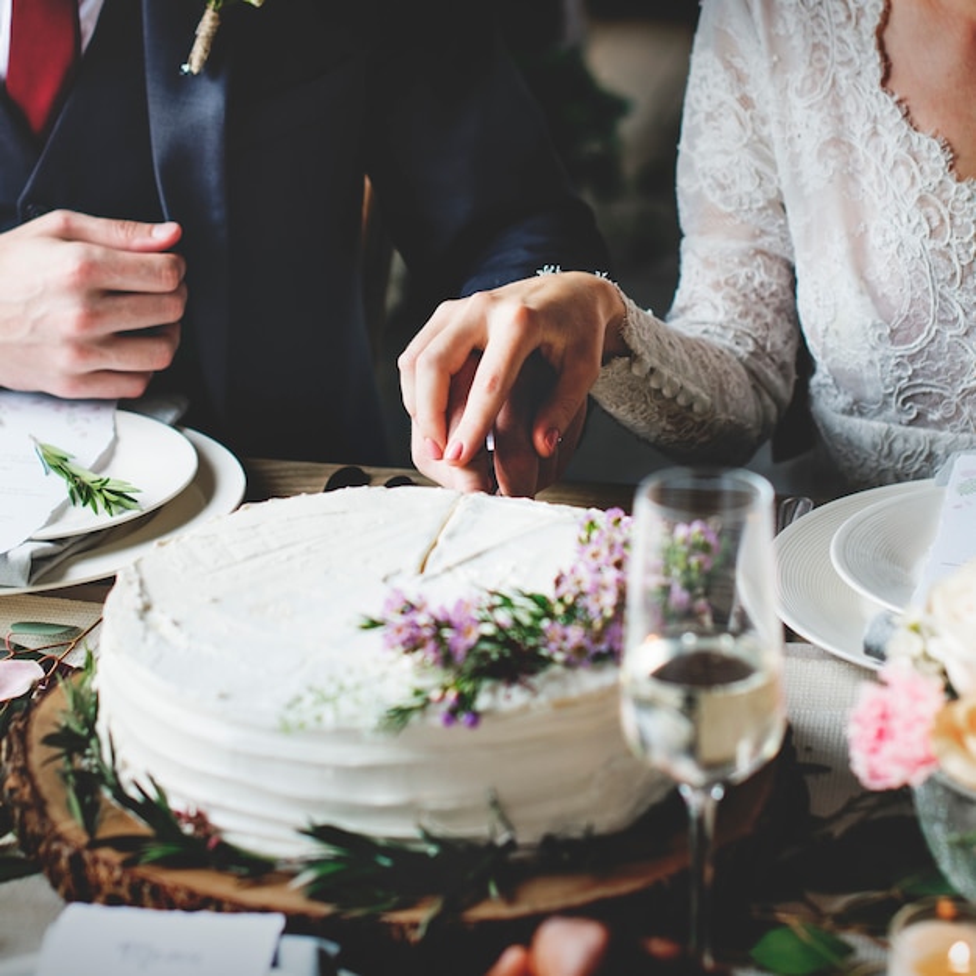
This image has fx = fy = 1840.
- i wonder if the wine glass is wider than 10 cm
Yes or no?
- No
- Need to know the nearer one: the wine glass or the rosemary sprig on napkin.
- Checking the wine glass against the rosemary sprig on napkin, the one with less depth is the wine glass.
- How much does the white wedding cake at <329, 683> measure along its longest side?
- At its longest, the white wedding cake at <329, 683> measures roughly 25.8 cm.
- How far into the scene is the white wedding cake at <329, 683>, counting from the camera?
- From the lens, the white wedding cake at <329, 683> is about 80.4 cm away.
